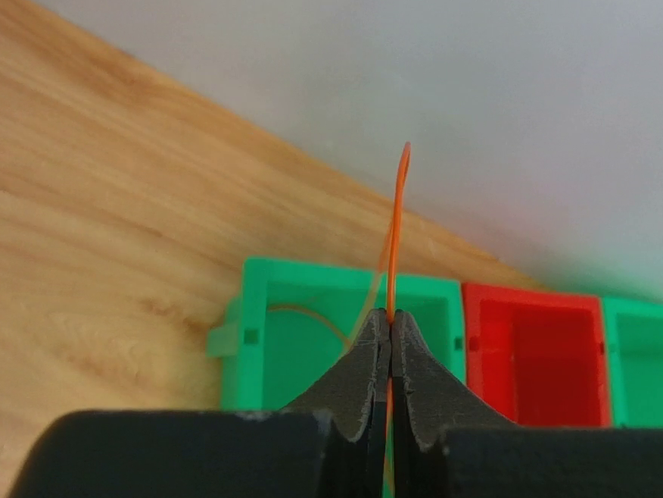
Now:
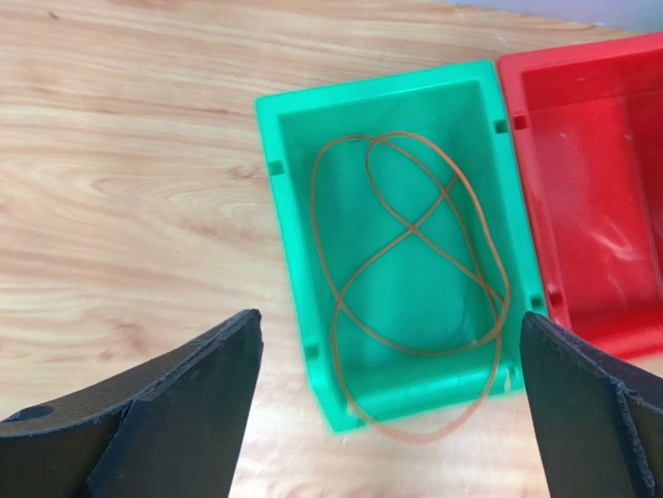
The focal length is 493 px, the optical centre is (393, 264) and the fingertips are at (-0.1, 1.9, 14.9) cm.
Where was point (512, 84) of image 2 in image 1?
[472, 309]
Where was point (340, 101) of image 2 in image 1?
[331, 284]
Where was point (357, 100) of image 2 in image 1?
[345, 287]
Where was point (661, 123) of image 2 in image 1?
[552, 360]
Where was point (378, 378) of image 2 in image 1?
out of view
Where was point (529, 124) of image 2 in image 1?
[481, 348]
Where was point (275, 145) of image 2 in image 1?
[258, 311]
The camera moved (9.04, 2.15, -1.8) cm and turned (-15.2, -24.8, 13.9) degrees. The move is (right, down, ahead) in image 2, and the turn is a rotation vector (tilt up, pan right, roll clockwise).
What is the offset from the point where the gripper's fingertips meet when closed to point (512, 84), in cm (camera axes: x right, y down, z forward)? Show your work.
In image 1: (472, 309)
Lens distortion: small
Corrected for the turn = (472, 309) rotated by (15.2, 24.8, -13.9) degrees = (721, 117)
Disparity in x = 721 - 512 = 209 px
Pixels from centre = 721 - 393 = 328 px
Depth = (focal length · move right - pixels from centre · move ahead) / disparity = (493 · 9.04 - 328 · (-1.8)) / 209 = (4456.72 - (-590.4)) / 209 = 5047.12 / 209 = 24.1 cm
Right of the camera = (x - centre x) · depth / focal length = (512 - 393) · 24.1 / 493 = 5.8 cm
Down from the camera = (y - centre y) · depth / focal length = (84 - 264) · 24.1 / 493 = -8.8 cm
Offset = (right, down, depth) - fingertips = (5.8, -8.8, 24.1) - (-0.1, 1.9, 14.9) = (5.9, -10.7, 9.2) cm
If I closed now, would that point be between the fingertips? no
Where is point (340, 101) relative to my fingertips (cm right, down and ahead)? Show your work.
In image 1: (331, 284)
Lens distortion: small
Corrected for the turn = (331, 284) rotated by (15.2, 24.8, -13.9) degrees = (540, 136)
Disparity in x = 540 - 340 = 200 px
Pixels from centre = 540 - 393 = 147 px
Depth = (focal length · move right - pixels from centre · move ahead) / disparity = (493 · 9.04 - 147 · (-1.8)) / 200 = (4456.72 - (-264.6)) / 200 = 4721.32 / 200 = 23.6 cm
Right of the camera = (x - centre x) · depth / focal length = (340 - 393) · 23.6 / 493 = -2.5 cm
Down from the camera = (y - centre y) · depth / focal length = (101 - 264) · 23.6 / 493 = -7.8 cm
Offset = (right, down, depth) - fingertips = (-2.5, -7.8, 23.6) - (-0.1, 1.9, 14.9) = (-2.4, -9.7, 8.7) cm
If I closed now, would that point be between the fingertips? no
